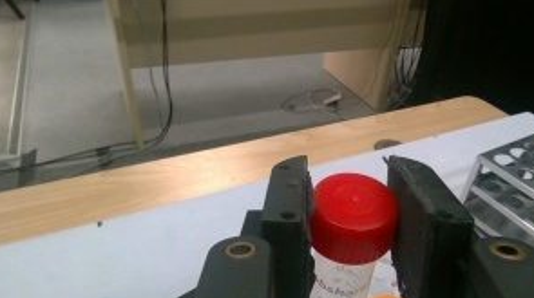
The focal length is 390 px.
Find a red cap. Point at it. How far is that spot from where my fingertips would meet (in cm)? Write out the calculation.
Where the fingertips would meet: pixel (342, 191), depth ≈ 11.2 cm
Red cap: pixel (353, 221), depth ≈ 9.2 cm
Forward = object depth - fingertip depth = 9.2 - 11.2 = -2.0 cm
Right of the fingertips ≈ 0.1 cm
Down from the fingertips ≈ 0.7 cm
Total distance = sqrt(forward^2 + right^2 + down^2) = sqrt((-2.0)^2 + 0.1^2 + 0.7^2) = 2.1 cm
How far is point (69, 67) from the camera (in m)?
2.158
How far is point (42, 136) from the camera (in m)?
1.626
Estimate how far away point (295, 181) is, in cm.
9.1
